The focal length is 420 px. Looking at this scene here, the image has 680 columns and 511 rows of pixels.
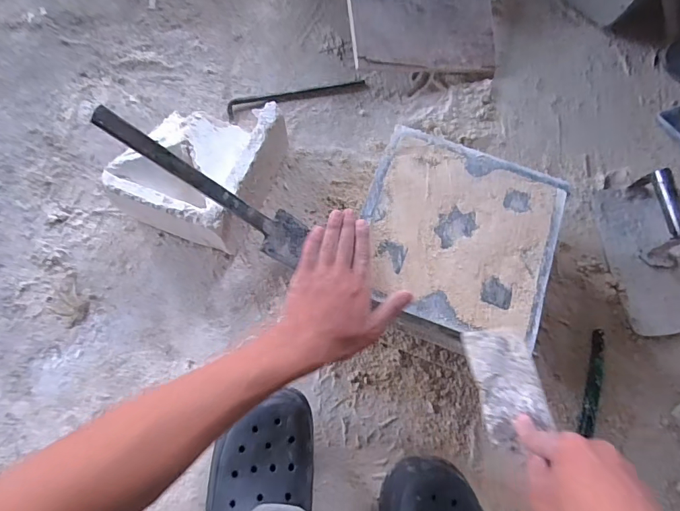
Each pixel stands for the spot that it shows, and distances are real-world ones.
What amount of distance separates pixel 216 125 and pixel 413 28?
36.0cm

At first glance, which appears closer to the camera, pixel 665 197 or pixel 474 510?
pixel 474 510

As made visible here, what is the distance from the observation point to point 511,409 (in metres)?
0.407

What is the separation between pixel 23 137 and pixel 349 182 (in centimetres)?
52.3

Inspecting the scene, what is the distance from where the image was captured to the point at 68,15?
0.726 metres

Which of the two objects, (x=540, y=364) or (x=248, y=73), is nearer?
(x=540, y=364)

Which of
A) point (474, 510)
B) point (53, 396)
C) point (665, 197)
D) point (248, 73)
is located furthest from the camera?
point (248, 73)

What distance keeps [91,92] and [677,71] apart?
1010 millimetres

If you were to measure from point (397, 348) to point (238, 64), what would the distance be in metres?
0.531

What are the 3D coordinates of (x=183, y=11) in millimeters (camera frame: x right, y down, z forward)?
(-280, -437, 745)

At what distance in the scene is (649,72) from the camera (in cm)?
73.8

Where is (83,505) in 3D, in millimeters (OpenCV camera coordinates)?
(-146, 142, 236)

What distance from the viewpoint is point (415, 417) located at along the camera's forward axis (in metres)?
0.547

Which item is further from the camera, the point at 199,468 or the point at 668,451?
the point at 668,451

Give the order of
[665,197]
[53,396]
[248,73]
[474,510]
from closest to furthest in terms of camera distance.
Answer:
[474,510]
[53,396]
[665,197]
[248,73]

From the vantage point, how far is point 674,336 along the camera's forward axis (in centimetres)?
59.3

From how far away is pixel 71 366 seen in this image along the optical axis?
541 mm

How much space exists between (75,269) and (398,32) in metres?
0.611

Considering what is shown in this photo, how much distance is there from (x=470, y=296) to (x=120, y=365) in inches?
17.74

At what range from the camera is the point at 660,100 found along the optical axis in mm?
717

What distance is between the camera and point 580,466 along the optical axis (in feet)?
0.988

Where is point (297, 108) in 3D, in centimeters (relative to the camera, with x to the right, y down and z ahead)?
(-7.0, -23.9, 67.9)

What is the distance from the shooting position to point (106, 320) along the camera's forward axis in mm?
562
